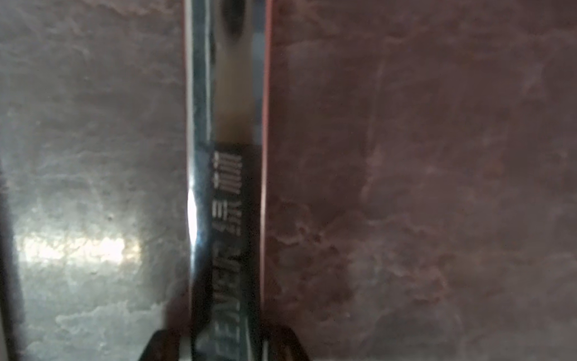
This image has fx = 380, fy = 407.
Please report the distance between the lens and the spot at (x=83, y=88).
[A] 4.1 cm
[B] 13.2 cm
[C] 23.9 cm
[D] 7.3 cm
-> D
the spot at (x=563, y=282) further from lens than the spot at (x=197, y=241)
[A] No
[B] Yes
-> B
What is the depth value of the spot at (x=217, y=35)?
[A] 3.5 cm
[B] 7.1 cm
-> B
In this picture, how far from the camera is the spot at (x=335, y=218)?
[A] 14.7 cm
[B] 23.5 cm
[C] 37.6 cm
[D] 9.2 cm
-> D
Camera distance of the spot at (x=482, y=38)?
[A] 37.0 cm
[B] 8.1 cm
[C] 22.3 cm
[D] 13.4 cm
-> B
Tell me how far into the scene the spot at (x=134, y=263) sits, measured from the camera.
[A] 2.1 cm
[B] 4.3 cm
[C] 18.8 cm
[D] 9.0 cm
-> D
